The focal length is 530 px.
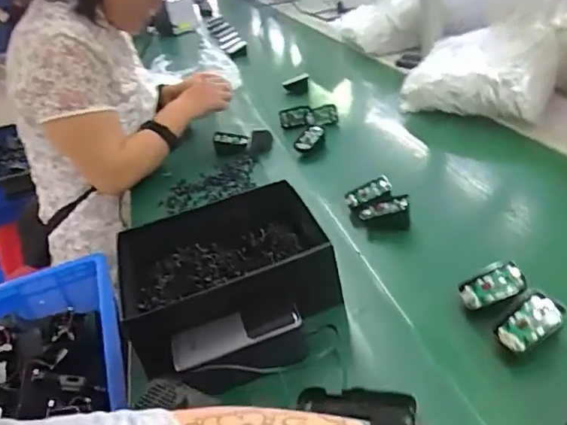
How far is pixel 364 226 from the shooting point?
2.477 feet

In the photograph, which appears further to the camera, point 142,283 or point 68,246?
point 68,246

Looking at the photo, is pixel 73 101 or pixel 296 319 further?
pixel 73 101

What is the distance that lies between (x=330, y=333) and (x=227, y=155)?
628 millimetres

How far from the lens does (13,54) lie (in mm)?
920

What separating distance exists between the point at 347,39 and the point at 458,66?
0.920 metres

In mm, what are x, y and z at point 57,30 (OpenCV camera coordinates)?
(-403, -326, 952)

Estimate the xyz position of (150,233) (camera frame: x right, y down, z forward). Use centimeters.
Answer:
(-17.5, 2.7, 71.1)

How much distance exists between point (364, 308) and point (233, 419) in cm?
33.3

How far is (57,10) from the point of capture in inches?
37.93

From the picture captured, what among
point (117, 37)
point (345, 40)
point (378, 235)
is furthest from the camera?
point (345, 40)

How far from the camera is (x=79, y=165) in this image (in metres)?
0.972

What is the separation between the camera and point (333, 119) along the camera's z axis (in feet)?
3.670

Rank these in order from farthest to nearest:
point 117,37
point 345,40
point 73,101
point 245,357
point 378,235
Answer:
1. point 345,40
2. point 117,37
3. point 73,101
4. point 378,235
5. point 245,357

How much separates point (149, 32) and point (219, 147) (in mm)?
1824

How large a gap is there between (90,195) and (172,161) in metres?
0.186

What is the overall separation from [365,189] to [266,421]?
20.97 inches

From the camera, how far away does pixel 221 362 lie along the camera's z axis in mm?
524

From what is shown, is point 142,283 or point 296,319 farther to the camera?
point 142,283

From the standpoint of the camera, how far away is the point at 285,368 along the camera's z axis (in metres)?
0.521

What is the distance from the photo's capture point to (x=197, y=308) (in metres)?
0.567

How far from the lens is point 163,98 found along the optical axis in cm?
127.5

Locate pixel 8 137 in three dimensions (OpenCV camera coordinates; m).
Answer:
(-0.978, -0.270, 1.930)
